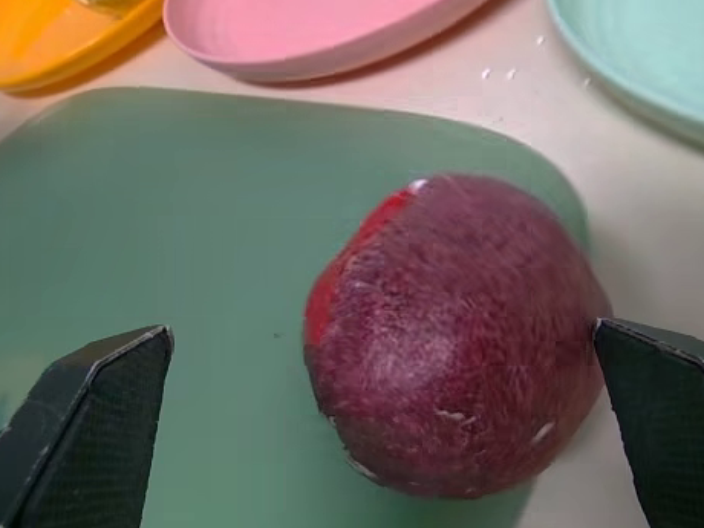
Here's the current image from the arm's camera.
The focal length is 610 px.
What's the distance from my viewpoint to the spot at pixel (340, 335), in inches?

4.0

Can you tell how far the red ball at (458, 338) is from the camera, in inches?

3.7

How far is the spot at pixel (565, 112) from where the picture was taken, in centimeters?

18.3

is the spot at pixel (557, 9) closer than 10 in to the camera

yep

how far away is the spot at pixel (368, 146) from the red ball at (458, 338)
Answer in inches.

4.9

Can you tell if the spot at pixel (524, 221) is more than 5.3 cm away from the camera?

yep

